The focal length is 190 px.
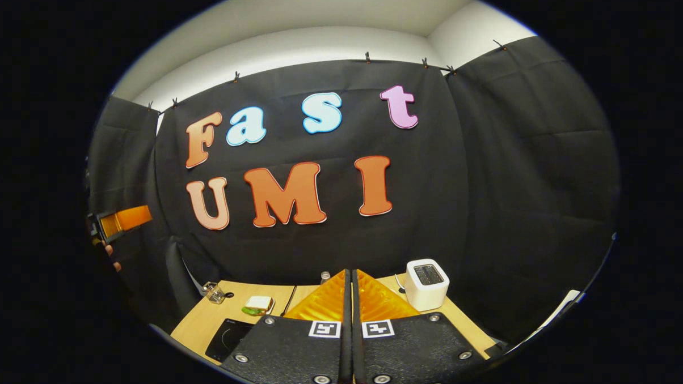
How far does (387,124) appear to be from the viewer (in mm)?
792

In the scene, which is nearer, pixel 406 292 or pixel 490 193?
pixel 406 292

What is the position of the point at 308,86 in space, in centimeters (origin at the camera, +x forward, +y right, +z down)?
(75.9, -17.0, -59.7)

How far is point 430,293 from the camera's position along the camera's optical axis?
0.433 meters

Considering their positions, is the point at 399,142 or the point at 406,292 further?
the point at 399,142

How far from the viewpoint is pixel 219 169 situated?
0.764 m

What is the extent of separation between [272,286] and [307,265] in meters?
0.232

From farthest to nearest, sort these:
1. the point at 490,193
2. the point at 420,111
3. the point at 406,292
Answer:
the point at 420,111
the point at 490,193
the point at 406,292

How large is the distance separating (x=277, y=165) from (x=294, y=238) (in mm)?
392

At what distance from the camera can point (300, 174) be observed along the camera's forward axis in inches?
30.99

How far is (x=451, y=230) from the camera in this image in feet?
2.783

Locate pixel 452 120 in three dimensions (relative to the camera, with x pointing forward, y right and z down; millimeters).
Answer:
(819, 631, -464)

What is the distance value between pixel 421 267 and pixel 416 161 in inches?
21.50

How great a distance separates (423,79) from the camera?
789 millimetres

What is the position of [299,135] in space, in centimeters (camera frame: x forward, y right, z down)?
(77.7, -19.5, -29.4)

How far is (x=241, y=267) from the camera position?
81.2 centimetres

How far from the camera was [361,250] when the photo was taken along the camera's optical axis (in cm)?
82.7

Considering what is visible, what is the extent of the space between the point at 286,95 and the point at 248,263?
39.61 inches

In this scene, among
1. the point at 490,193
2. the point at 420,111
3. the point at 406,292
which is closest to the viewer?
the point at 406,292

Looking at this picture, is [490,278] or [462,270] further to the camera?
[462,270]

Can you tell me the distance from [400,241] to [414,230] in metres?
0.094

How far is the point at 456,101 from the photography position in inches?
32.64

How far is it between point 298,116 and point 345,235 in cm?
66.8
